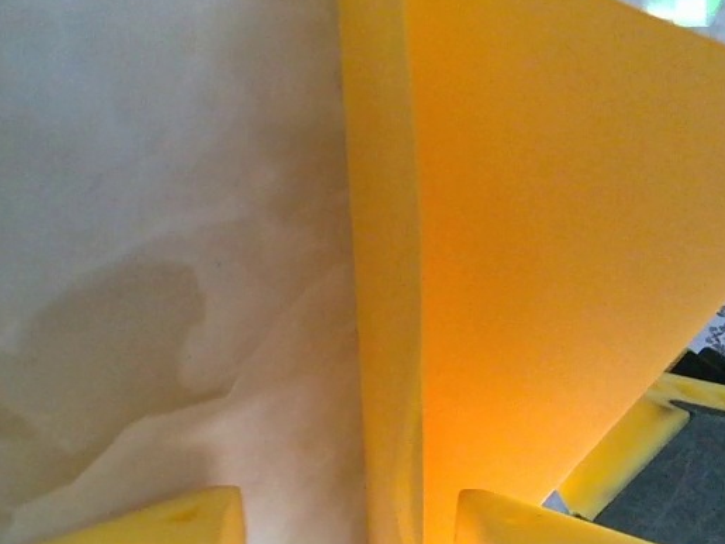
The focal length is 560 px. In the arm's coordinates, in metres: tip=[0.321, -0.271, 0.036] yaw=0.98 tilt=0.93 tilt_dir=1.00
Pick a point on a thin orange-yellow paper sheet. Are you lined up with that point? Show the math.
Thin orange-yellow paper sheet: pixel (541, 265)
Spot straight below the gripper: (263, 466)
Error right in the image ≈ 0.032 m
Error up in the image ≈ 0.039 m
Image right, in the arm's axes = (cos(yaw), sin(yaw)) = (cos(0.98), sin(0.98)) = (0.557, 0.830)
Image up, in the arm's axes = (-sin(yaw), cos(yaw)) = (-0.830, 0.557)
Move = error right × image right + error up × image up = 0.032 × (0.557, 0.830) + 0.039 × (-0.830, 0.557) = (-0.015, 0.048) m
Goal = tip + move = (0.321, -0.271) + (-0.015, 0.048) = (0.306, -0.223) m
Distance to move = √((-0.015)² + 0.048²) = 0.050 m
Lined up (within 0.02 m)? 0.050 ≥ 0.02, so no
